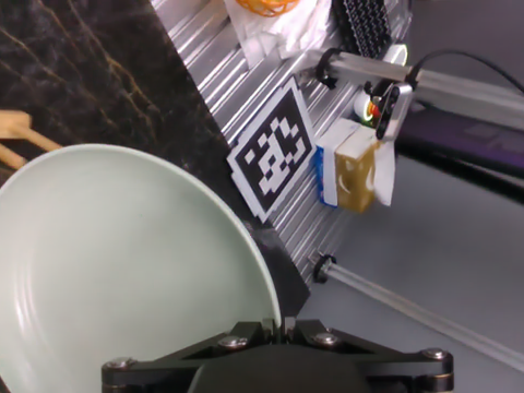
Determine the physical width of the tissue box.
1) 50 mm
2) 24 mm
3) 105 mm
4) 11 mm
3) 105 mm
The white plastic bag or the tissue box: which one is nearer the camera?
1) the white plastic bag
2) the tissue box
1) the white plastic bag
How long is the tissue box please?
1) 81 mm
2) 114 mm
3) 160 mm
3) 160 mm
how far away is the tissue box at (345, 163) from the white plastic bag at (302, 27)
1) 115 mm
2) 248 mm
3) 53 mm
2) 248 mm
